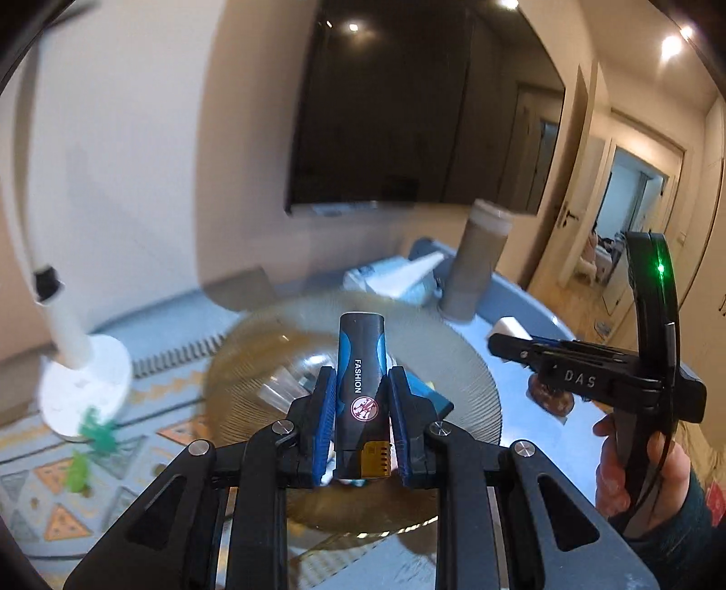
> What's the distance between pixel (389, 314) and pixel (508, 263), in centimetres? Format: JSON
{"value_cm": 124.4}
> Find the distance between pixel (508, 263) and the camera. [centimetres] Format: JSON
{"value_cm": 131.0}
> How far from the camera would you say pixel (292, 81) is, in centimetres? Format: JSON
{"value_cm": 27.3}
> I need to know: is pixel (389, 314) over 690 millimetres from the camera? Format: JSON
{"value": false}
